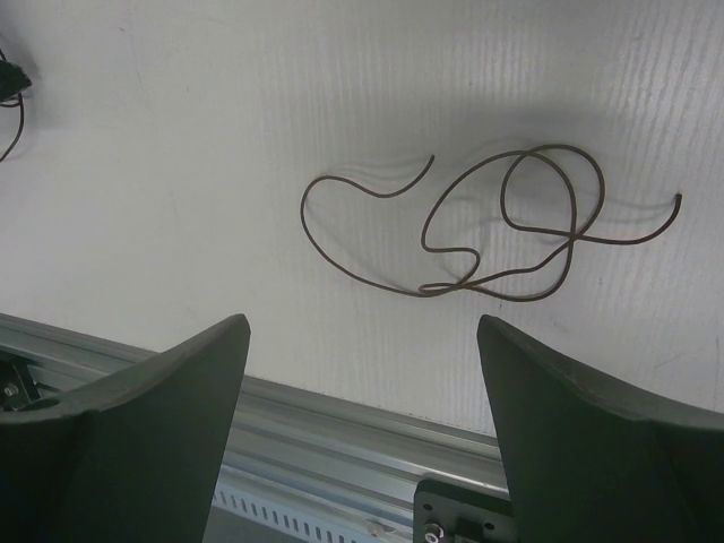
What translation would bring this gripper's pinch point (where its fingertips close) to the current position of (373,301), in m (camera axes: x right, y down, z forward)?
(0.007, -0.004, 0.104)

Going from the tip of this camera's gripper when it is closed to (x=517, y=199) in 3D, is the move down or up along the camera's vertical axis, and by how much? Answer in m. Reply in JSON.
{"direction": "up", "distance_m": 0.053}

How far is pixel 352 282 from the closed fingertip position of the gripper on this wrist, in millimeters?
105

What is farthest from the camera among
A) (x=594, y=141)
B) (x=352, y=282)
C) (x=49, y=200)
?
(x=49, y=200)

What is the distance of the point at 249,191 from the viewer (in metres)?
0.254

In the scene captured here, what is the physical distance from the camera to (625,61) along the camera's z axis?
0.165 meters

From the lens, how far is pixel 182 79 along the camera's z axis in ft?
0.788

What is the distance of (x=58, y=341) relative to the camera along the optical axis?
1.330 ft

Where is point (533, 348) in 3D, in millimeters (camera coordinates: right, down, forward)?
(42, 18, 109)

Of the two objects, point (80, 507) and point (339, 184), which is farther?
point (339, 184)

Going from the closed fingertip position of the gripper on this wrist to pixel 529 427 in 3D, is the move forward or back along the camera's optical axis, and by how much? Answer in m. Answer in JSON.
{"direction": "back", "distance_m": 0.046}

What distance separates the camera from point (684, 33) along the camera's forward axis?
0.156 metres

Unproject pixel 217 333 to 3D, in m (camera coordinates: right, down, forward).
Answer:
(-0.040, 0.015, 0.122)

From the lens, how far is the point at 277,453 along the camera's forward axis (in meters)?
0.348

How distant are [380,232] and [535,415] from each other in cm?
14.8

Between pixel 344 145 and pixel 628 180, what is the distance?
0.128 metres

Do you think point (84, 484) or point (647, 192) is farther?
point (647, 192)

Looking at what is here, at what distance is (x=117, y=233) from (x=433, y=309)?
0.758ft

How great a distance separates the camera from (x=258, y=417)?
0.339 metres

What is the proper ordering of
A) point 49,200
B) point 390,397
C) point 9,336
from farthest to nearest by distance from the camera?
point 9,336, point 49,200, point 390,397

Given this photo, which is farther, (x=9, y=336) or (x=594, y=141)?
(x=9, y=336)

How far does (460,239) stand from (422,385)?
97 millimetres

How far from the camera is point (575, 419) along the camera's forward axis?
0.081 meters

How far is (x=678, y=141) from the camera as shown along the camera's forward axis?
0.169m

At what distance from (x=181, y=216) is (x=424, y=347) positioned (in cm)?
17.4

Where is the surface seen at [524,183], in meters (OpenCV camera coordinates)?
(0.072, -0.042, 0.196)
